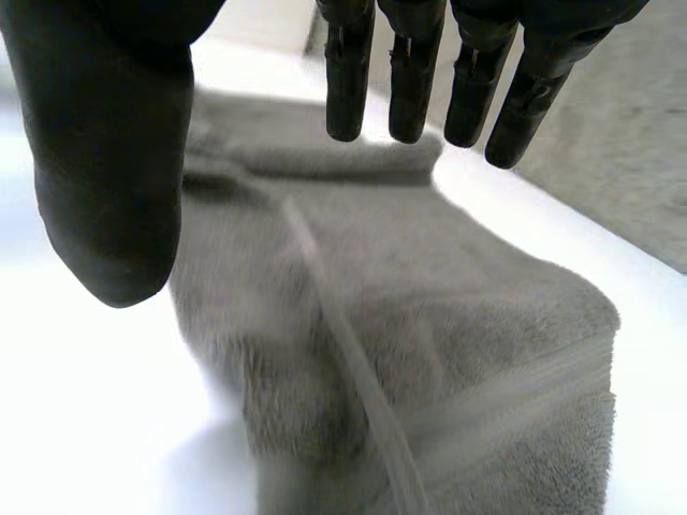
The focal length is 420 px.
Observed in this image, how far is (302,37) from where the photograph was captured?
93.2 cm

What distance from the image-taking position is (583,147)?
613 mm

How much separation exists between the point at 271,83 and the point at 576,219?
540 millimetres

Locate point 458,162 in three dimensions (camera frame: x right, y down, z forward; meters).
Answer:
(0.186, -0.143, 0.662)

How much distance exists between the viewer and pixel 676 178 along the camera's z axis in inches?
21.39

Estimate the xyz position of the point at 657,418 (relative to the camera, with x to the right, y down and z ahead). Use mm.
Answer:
(252, 131, 332)

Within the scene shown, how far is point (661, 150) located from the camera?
21.60 inches

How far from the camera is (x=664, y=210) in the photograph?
0.559 meters

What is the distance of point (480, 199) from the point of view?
0.577 meters

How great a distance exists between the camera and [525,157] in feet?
2.208

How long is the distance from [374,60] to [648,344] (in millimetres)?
691

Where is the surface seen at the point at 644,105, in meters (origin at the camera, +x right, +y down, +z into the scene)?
(0.402, -0.196, 0.552)

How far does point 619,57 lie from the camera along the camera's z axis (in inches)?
22.07

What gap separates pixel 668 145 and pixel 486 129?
0.254 meters

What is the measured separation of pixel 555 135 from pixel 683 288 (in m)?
0.270

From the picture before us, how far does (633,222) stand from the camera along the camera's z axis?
1.923 ft

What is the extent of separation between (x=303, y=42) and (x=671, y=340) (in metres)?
0.871

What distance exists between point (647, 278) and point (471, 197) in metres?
0.236
